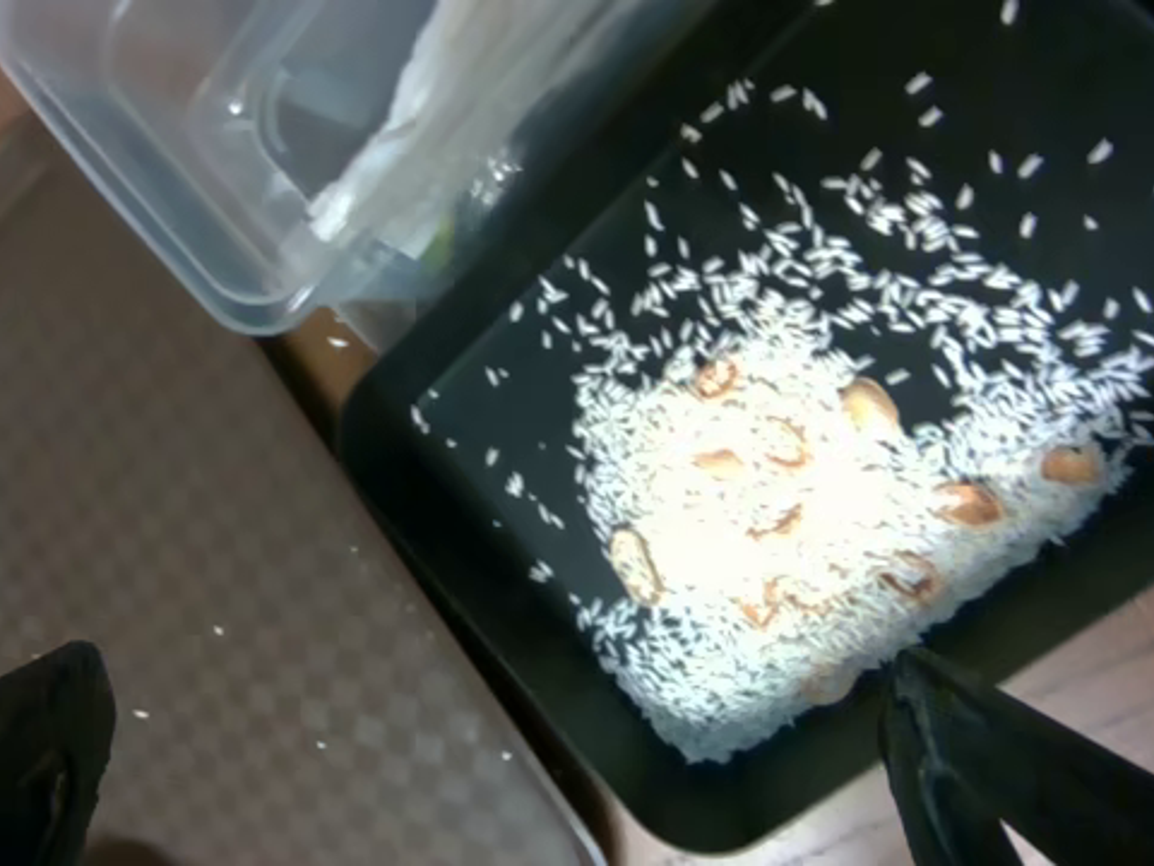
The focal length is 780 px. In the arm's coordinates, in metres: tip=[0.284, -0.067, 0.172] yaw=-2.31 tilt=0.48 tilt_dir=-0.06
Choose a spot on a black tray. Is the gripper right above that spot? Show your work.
Black tray: pixel (1095, 56)
Spot straight below the gripper: (649, 502)
Gap right in the picture ≈ 0.120 m
Gap up in the picture ≈ 0.132 m
Picture right, in the arm's axes = (cos(yaw), sin(yaw)) = (cos(-2.31), sin(-2.31)) = (-0.674, -0.739)
Picture up, in the arm's axes = (-sin(yaw), cos(yaw)) = (0.739, -0.674)
Move = gap right × picture right + gap up × picture up = 0.120 × (-0.674, -0.739) + 0.132 × (0.739, -0.674) = (0.017, -0.178) m
Target = tip + move = (0.284, -0.067) + (0.017, -0.178) = (0.301, -0.245) m
Length of the move = √(0.017² + (-0.178)²) = 0.179 m
Lined up (within 0.02 m)? 0.179 ≥ 0.02, so no
